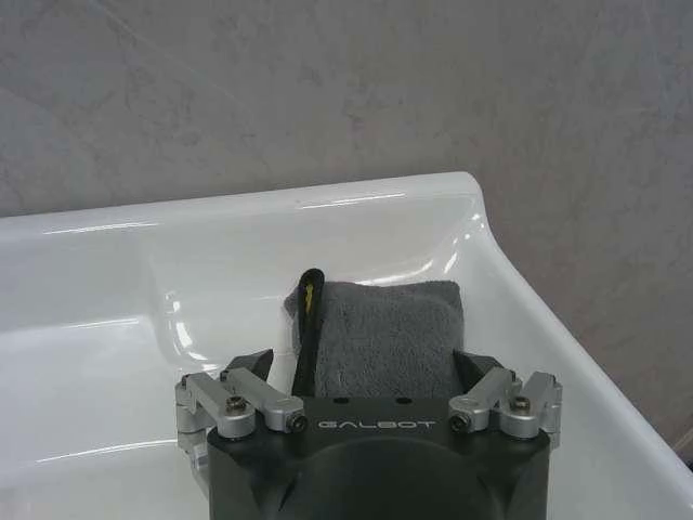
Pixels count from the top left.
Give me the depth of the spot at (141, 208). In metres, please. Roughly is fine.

0.26 metres

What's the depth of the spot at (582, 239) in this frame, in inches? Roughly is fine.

16 inches

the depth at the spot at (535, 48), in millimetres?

272 millimetres

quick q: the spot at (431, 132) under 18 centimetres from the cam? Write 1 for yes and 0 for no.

0

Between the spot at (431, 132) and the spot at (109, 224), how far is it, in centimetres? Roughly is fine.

21 centimetres

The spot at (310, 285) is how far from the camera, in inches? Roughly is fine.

10 inches

